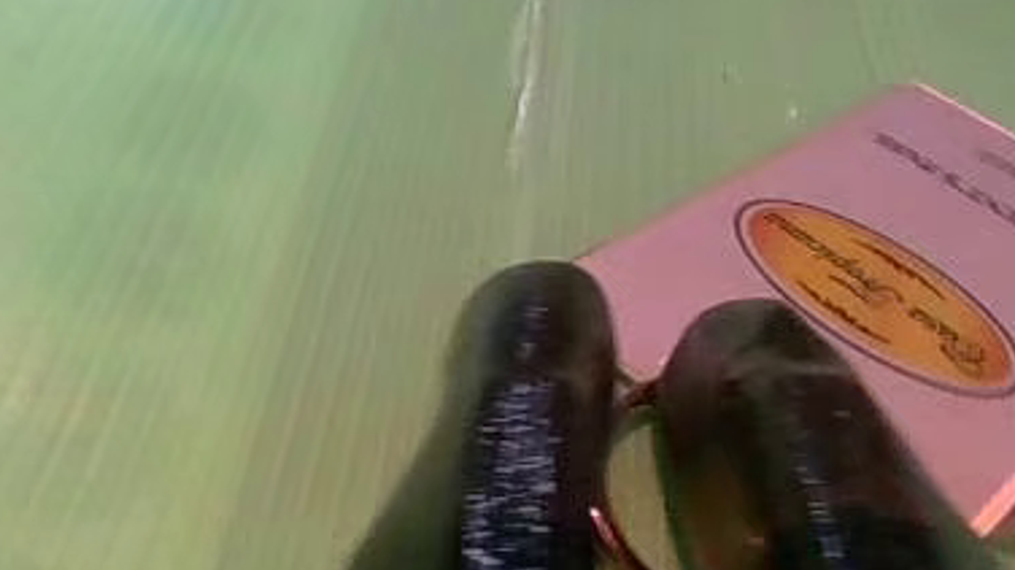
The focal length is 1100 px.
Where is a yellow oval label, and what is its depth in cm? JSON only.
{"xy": [838, 271], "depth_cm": 13.1}
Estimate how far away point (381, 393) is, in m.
0.11
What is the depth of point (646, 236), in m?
0.13
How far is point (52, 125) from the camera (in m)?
0.13
